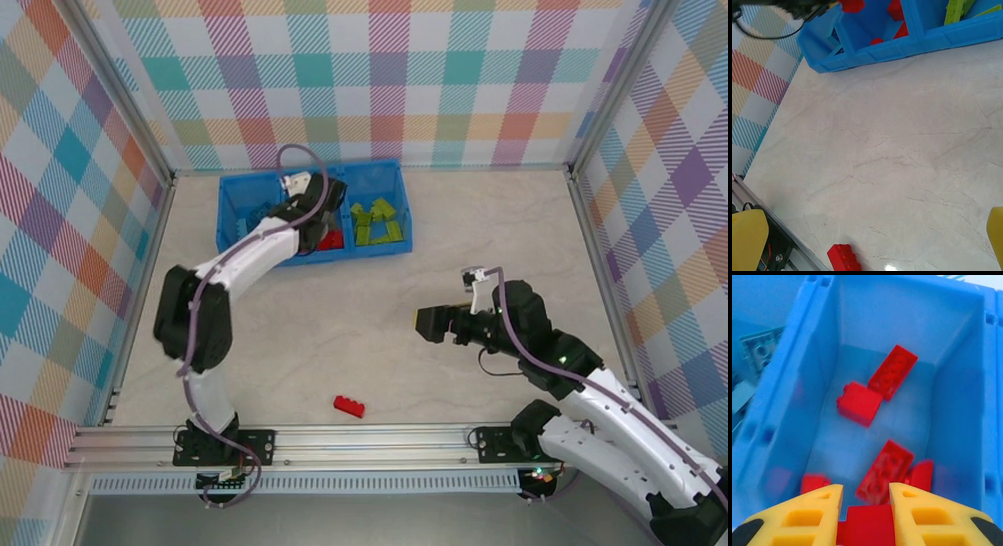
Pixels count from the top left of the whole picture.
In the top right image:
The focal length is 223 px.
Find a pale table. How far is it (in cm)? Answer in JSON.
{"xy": [932, 141], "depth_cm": 33.0}
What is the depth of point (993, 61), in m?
0.316
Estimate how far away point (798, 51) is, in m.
0.788
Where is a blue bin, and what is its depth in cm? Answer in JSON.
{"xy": [932, 36], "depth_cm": 33.5}
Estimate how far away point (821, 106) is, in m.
0.551
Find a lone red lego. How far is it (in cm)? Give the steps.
Position in the image: (842, 257)
Opposite edges: (828, 257), (856, 257)
Apparent span = 856 - 828 = 28 px
Real span ≈ 4.1 cm
Depth = focal length * real span / apparent span = 223 * 4.1 / 28 = 32.7 cm
